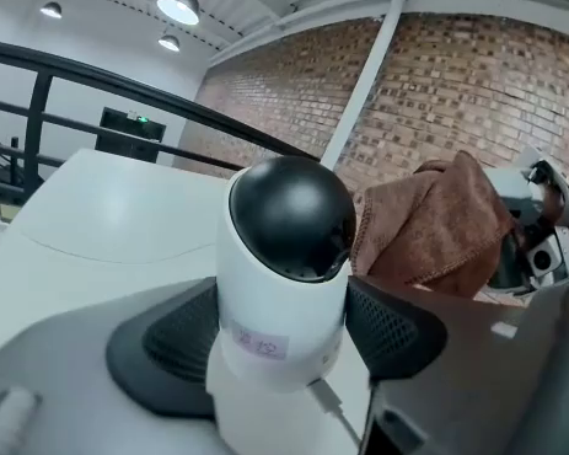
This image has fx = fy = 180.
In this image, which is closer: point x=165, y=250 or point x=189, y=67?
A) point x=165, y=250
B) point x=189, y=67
A)
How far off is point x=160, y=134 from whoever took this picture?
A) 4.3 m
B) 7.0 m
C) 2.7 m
A)
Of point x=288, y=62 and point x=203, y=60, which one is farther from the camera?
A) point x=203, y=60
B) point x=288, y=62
A)
